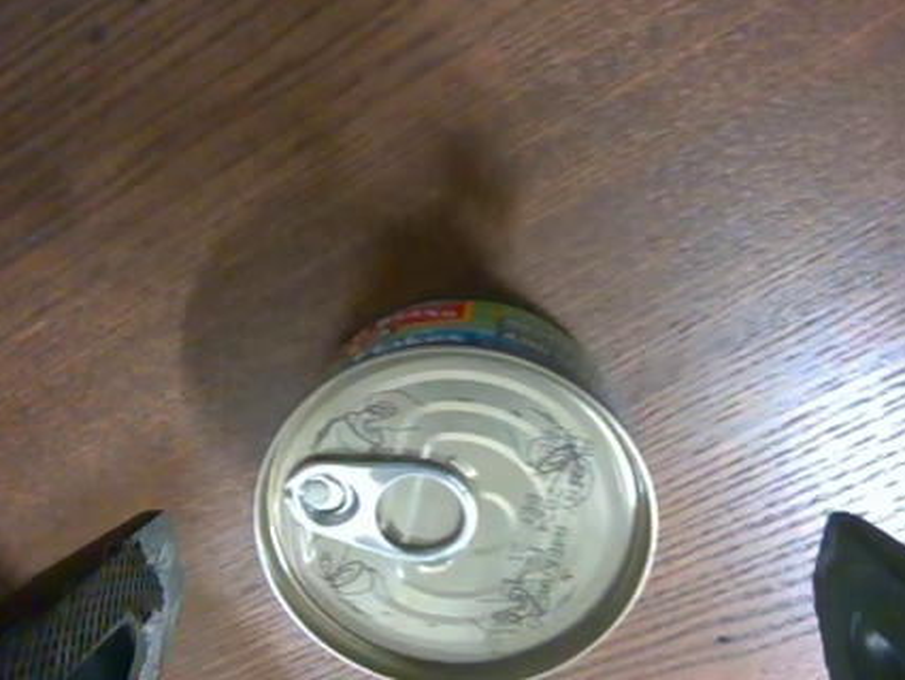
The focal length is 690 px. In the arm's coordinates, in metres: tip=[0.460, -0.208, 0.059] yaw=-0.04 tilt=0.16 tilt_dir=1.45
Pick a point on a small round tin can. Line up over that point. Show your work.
Small round tin can: at (454, 502)
Spot straight below the gripper: (500, 431)
Gap right in the picture: about -0.008 m
Gap up in the picture: about -0.015 m
Picture right, in the arm's axes = (cos(yaw), sin(yaw)) = (cos(-0.04), sin(-0.04)) = (0.999, -0.040)
Picture up, in the arm's axes = (-sin(yaw), cos(yaw)) = (0.040, 0.999)
Move = gap right * picture right + gap up * picture up = -0.008 * (0.999, -0.040) + (-0.015) * (0.040, 0.999) = (-0.009, -0.015) m
Target = tip + move = (0.460, -0.208) + (-0.009, -0.015) = (0.451, -0.223) m
Distance to move = sqrt((-0.009)^2 + (-0.015)^2) = 0.017 m
Lined up already (within 0.02 m)? 0.017 < 0.02, so yes
